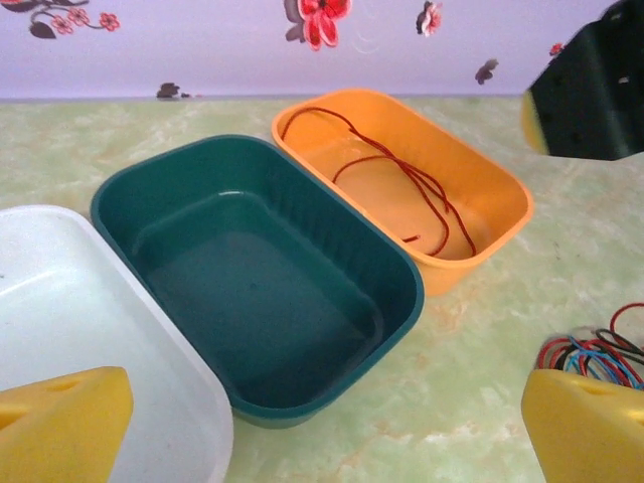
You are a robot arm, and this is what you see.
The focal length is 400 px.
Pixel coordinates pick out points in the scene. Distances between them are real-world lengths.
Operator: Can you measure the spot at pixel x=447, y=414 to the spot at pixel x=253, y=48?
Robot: roughly 483 mm
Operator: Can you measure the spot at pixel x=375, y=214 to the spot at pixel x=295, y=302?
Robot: roughly 136 mm
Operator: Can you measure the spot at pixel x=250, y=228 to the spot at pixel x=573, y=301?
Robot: roughly 313 mm
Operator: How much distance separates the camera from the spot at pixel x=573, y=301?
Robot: roughly 371 mm
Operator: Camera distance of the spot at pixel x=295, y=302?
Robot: roughly 328 mm
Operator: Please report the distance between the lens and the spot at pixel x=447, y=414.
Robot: roughly 287 mm
